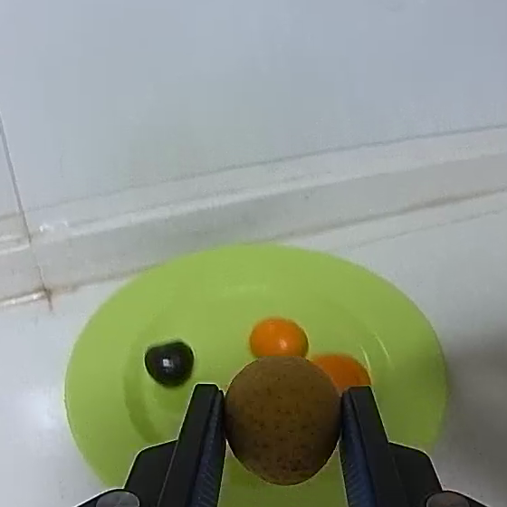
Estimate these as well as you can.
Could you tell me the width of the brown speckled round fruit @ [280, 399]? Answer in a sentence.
For the brown speckled round fruit @ [280, 399], the width is 23 mm.

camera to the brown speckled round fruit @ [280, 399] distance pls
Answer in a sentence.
In this image, the depth of the brown speckled round fruit @ [280, 399] is roughly 112 mm.

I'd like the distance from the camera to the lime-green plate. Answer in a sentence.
Relative to the camera, the lime-green plate sits at a depth of 370 mm.

